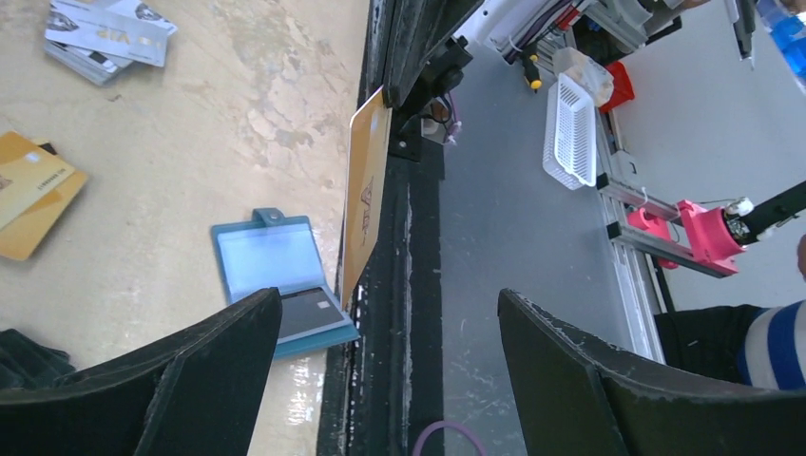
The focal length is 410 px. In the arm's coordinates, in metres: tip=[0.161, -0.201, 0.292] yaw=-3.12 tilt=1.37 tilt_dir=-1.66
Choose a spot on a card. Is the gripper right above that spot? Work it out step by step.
Card: pixel (34, 171)
Where the gripper would land: (244, 388)
Error right in the image ~ -0.197 m
Error up in the image ~ 0.149 m
Image right, in the arm's axes = (cos(yaw), sin(yaw)) = (cos(-3.12), sin(-3.12)) = (-1.000, -0.022)
Image up, in the arm's axes = (-sin(yaw), cos(yaw)) = (0.022, -1.000)
Move = error right * image right + error up * image up = -0.197 * (-1.000, -0.022) + 0.149 * (0.022, -1.000) = (0.200, -0.145) m
New position = tip + move = (0.161, -0.201) + (0.200, -0.145) = (0.361, -0.346) m
Distance to move = sqrt(0.200**2 + (-0.145)**2) = 0.247 m
Lined up (within 0.02 m)? 0.247 >= 0.02, so no
